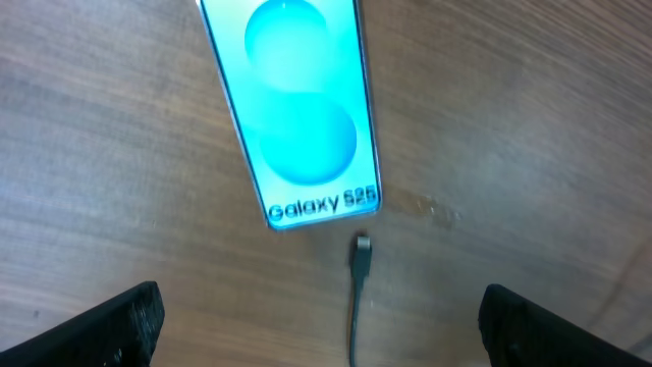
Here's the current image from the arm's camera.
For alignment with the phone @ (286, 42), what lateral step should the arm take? Left by 18 mm.
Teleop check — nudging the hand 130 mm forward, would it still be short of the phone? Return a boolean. False
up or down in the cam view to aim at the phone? Up.
